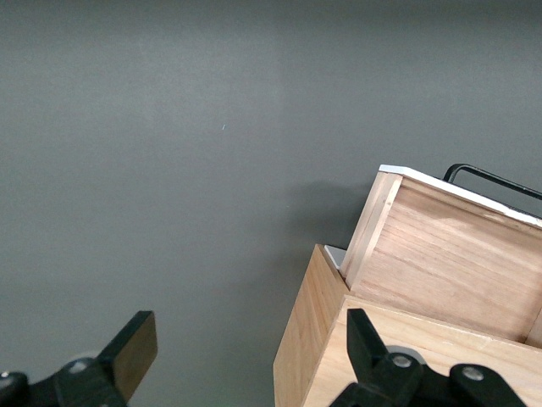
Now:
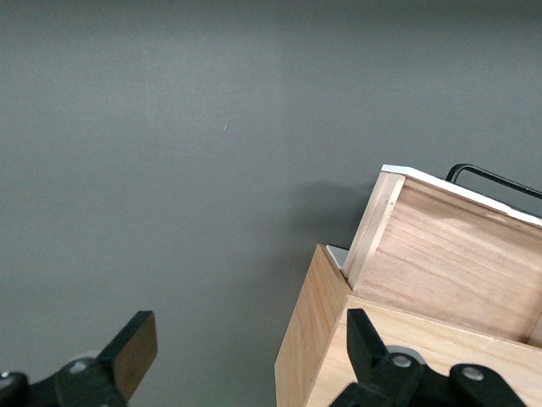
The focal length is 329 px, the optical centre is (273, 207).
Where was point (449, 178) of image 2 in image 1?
[446, 178]
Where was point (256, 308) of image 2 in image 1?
[254, 308]
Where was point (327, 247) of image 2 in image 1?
[325, 247]
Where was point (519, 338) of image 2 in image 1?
[517, 338]
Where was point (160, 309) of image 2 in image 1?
[159, 310]
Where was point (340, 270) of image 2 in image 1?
[338, 270]
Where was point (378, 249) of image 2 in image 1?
[376, 249]
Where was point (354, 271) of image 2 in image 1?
[351, 271]
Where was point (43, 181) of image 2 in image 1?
[42, 182]
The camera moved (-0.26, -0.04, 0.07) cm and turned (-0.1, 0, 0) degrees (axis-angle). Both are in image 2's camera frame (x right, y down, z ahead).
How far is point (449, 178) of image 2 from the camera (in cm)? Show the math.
Match in image 1: (446, 178)
Lens distortion: small
With the camera's turn undone = (446, 178) rotated by (0.1, 0, 0) degrees = (446, 177)
Disparity in x = 446 − 449 = -3 px, too small to triangulate
Depth ≈ 41.3 cm
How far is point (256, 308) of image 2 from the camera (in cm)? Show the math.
Match in image 1: (254, 308)
Lens distortion: small
With the camera's turn undone = (254, 308) rotated by (0.1, 0, 0) degrees = (254, 307)
Disparity in x = 254 − 256 = -2 px, too small to triangulate
Depth ≈ 60.7 cm
